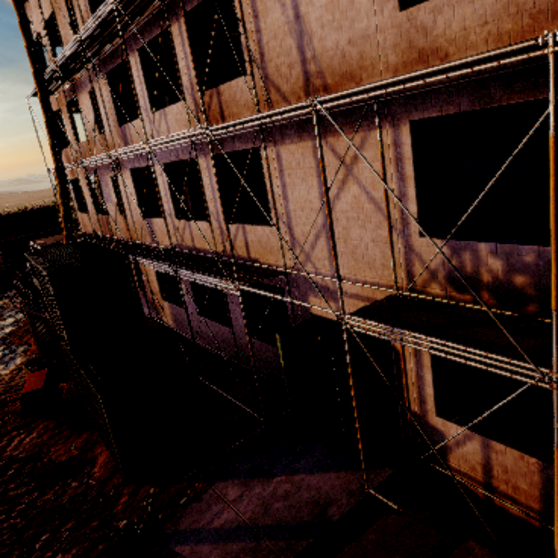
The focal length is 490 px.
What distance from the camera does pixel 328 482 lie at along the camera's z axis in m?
10.9

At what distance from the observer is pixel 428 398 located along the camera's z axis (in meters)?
10.5

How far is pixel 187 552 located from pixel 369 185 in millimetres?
8483

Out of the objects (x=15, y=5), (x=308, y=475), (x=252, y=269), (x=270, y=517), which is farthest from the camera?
(x=15, y=5)

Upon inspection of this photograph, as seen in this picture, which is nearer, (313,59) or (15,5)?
(313,59)

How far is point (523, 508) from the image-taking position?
9.22 m

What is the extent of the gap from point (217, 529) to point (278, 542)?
147 centimetres

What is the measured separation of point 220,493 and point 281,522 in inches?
74.8

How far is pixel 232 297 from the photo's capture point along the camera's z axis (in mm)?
17044

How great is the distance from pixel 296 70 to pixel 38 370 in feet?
50.1

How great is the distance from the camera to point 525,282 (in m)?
7.88

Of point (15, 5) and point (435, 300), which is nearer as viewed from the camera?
point (435, 300)

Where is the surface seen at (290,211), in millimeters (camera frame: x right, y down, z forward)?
(315, -1764, 12727)

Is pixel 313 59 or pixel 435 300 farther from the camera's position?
pixel 313 59

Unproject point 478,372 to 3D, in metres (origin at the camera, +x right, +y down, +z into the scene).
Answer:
(4.98, 2.33, 11.94)

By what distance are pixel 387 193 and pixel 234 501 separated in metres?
7.61

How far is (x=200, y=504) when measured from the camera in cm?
1124

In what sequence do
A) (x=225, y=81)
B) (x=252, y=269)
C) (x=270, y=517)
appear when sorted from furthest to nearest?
(x=225, y=81)
(x=252, y=269)
(x=270, y=517)

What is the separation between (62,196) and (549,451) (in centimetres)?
2083

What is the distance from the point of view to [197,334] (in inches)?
804

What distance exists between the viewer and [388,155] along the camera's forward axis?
948 centimetres

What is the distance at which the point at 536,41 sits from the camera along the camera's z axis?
508 cm

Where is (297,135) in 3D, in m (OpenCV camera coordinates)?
(0.47, -3.41, 11.58)
